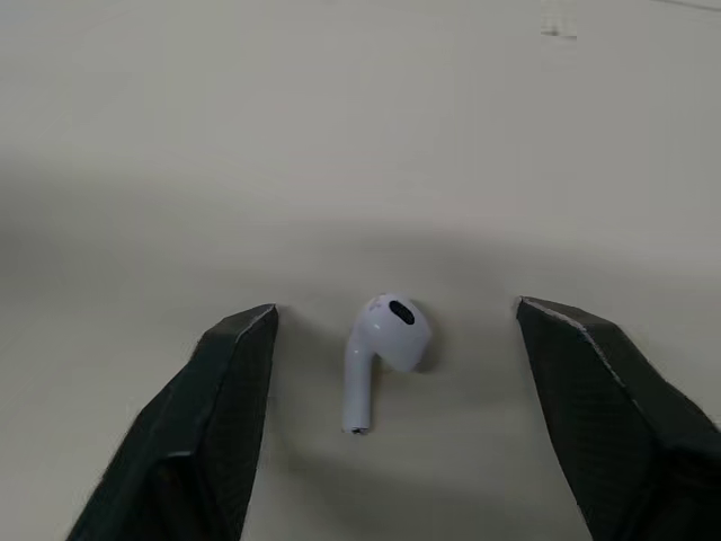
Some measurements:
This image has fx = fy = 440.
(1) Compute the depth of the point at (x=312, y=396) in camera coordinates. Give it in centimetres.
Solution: 10 cm
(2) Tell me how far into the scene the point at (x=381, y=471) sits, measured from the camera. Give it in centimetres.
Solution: 9 cm
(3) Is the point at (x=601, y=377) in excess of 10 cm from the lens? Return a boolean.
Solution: false
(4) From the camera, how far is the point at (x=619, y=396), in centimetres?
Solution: 6 cm
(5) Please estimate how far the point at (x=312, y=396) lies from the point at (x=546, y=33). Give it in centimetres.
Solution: 14 cm
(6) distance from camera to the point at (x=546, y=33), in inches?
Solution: 6 in
